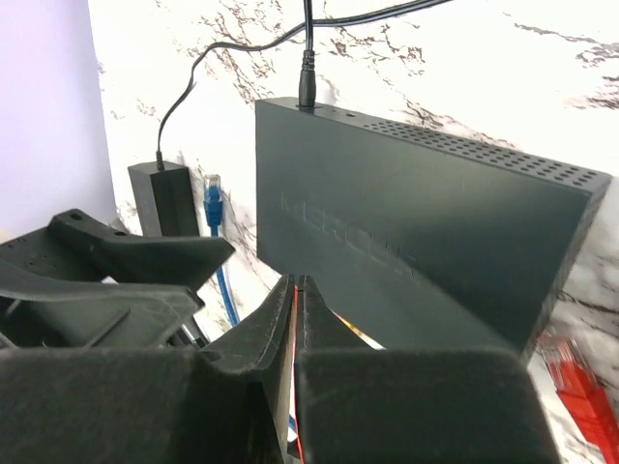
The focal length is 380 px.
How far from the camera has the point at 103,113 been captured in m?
0.48

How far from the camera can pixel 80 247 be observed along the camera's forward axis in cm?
24.1

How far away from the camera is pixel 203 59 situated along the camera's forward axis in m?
0.27

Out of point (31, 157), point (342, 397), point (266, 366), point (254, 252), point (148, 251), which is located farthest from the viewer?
point (31, 157)

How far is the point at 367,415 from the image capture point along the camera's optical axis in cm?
3.0

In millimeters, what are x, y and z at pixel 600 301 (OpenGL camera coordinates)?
(101, -23, -131)

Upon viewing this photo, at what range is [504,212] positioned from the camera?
0.12m

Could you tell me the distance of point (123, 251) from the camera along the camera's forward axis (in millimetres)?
237

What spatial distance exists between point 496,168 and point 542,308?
0.05 m

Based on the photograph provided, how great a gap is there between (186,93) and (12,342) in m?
0.21

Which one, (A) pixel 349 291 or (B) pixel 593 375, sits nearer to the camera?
(B) pixel 593 375

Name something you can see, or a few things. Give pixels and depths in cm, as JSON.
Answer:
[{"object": "loose blue plug", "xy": [213, 187], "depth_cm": 30.6}, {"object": "black power brick", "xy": [164, 196], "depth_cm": 33.2}, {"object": "red plug", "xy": [577, 374], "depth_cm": 13.4}]

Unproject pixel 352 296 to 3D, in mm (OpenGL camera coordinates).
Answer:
(20, -31, -189)

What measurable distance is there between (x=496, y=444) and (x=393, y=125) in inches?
5.77

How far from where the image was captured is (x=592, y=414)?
13.4 centimetres

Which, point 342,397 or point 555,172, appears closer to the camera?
point 342,397

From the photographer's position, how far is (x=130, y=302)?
187 mm

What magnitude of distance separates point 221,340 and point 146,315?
0.395 ft
